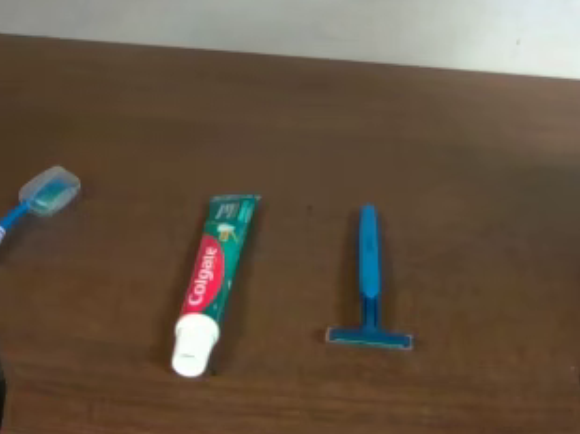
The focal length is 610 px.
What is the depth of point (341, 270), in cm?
35.7
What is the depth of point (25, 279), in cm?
33.7
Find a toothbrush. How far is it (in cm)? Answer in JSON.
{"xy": [51, 189], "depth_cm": 39.1}
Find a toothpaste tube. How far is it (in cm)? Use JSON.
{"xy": [231, 208], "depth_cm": 38.0}
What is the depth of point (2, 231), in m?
0.358
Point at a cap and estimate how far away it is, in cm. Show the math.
Pixel: (197, 332)
Endpoints: (191, 377), (199, 314)
Size in the image = √((199 − 191)² + (377 − 314)²) = 64 px
Physical size ≈ 2.8 cm
Depth = focal length × physical size ÷ size in the image = 610 × 2.8 ÷ 64 = 26.7 cm
